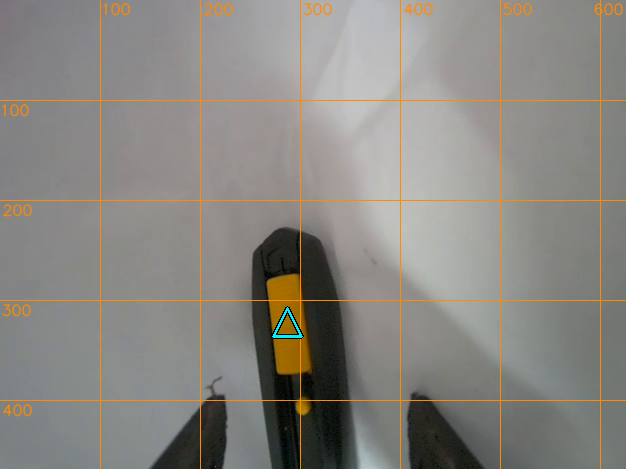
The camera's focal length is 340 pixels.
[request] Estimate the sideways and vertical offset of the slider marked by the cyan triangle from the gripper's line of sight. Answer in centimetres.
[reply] 0.9 left and 1.0 up
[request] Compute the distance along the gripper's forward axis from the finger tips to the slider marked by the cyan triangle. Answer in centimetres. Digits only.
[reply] 2.7
